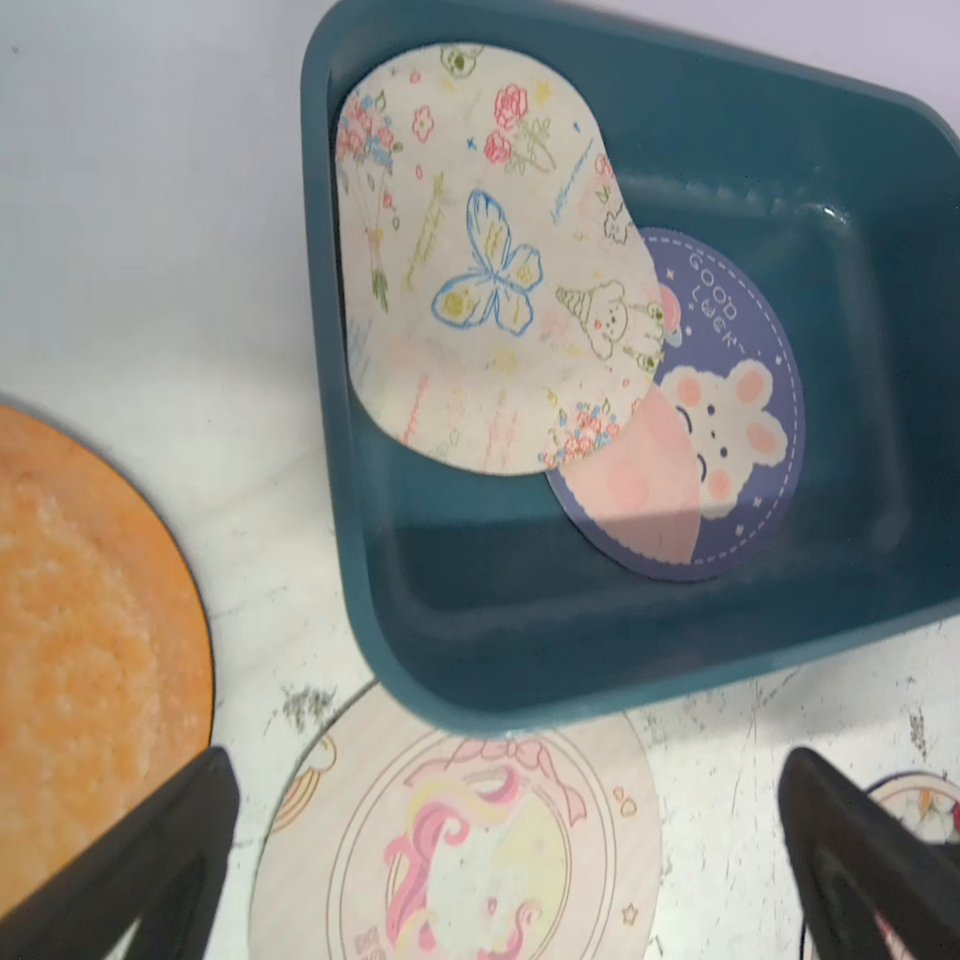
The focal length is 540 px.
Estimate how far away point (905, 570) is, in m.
0.302
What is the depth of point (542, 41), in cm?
20.9
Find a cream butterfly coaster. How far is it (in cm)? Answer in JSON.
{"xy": [484, 275], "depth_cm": 23.6}
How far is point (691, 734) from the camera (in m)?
0.276
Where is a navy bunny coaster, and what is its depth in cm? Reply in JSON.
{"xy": [723, 416], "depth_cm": 29.2}
